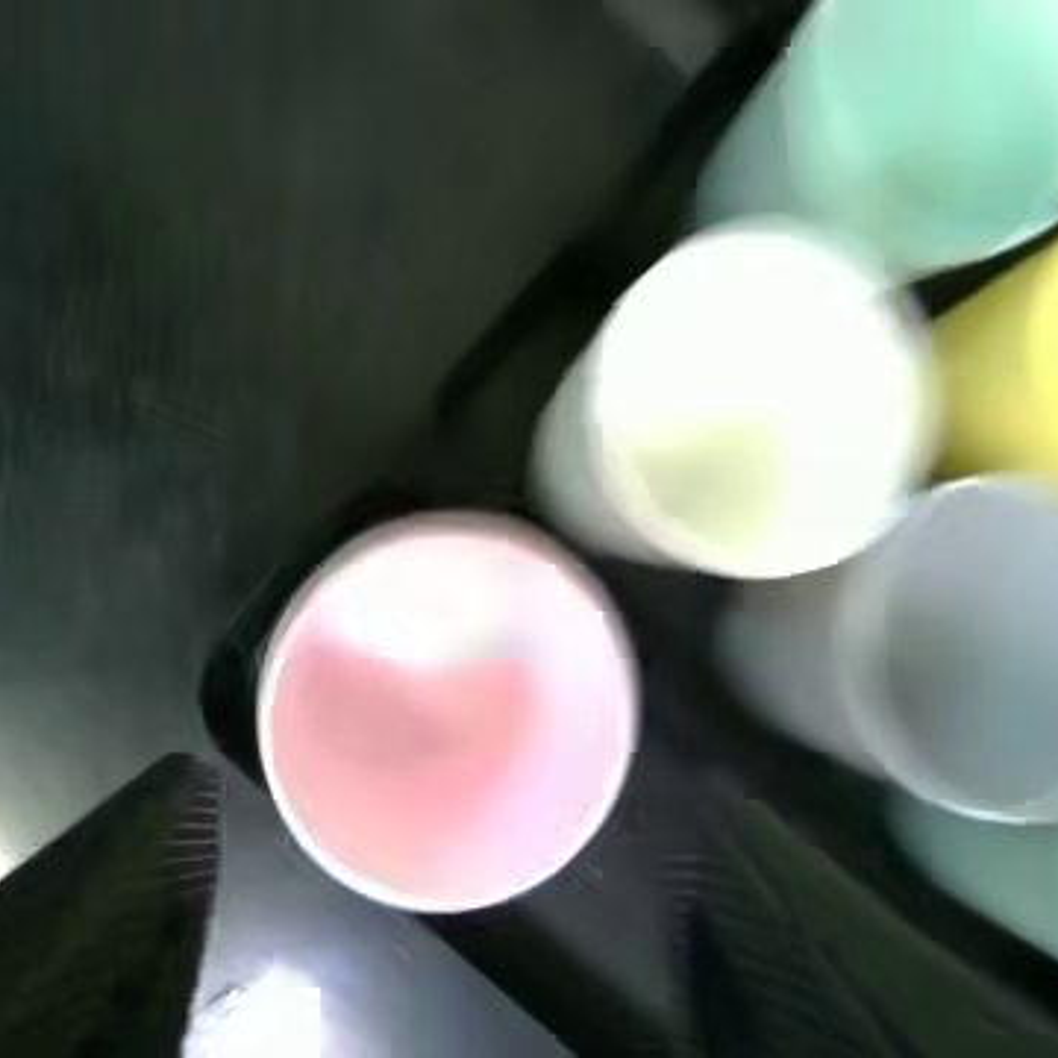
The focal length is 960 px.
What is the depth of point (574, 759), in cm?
20.7
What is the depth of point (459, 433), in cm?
30.4
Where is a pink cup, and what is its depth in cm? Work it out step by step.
Position in the image: (451, 665)
Edges: (448, 515), (448, 909)
Size in pixels = 909 - 515 = 394 px
Physical size ≈ 8.2 cm
Depth = focal length · physical size / size in pixels = 960 · 8.2 / 394 = 20.0 cm
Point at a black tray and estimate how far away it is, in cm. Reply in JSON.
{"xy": [586, 950], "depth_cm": 28.6}
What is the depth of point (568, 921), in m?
0.286
